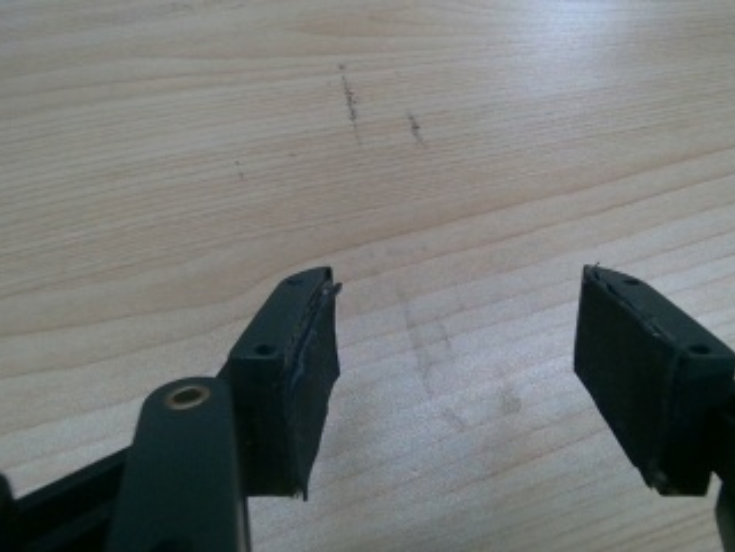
Point (x=455, y=392) is at a depth of 13.8 cm.
Point (x=490, y=417) is at a depth of 13.4 cm.
Point (x=545, y=187) is at a depth of 16.7 cm.
